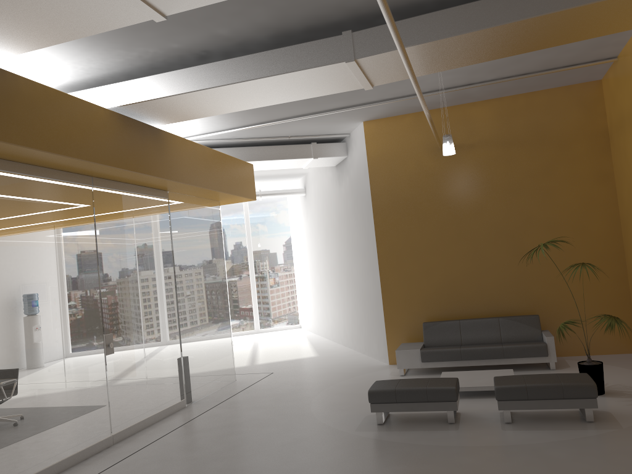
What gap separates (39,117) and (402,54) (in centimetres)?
358

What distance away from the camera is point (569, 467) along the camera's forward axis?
4588mm

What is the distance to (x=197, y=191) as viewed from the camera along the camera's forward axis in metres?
8.70

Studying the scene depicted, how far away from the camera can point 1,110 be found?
4965 millimetres

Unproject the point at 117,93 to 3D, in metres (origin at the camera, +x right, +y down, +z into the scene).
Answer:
(-2.39, -1.73, 6.60)

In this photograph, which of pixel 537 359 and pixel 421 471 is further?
pixel 537 359

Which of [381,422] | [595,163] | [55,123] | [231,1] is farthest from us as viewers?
[595,163]

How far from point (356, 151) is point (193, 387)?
17.5 ft

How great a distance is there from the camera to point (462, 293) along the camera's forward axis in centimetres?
960

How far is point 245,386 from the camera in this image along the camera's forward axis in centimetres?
934

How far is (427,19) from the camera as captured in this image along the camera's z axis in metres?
5.54

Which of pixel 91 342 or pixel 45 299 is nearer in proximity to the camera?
pixel 45 299

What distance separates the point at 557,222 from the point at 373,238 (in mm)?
3143

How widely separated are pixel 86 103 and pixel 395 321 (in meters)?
6.30

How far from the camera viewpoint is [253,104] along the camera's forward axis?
698 cm

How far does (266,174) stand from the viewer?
48.2ft

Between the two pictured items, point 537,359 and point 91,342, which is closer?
point 91,342

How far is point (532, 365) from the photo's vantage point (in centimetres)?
870

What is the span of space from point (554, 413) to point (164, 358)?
515 centimetres

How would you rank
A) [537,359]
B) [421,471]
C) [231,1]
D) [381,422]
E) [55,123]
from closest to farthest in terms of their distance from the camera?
[421,471]
[231,1]
[55,123]
[381,422]
[537,359]

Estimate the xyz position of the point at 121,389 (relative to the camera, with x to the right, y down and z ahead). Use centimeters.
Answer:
(-245, 191, 688)

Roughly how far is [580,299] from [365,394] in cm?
403

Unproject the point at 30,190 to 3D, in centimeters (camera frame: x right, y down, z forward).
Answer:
(-305, -50, 584)
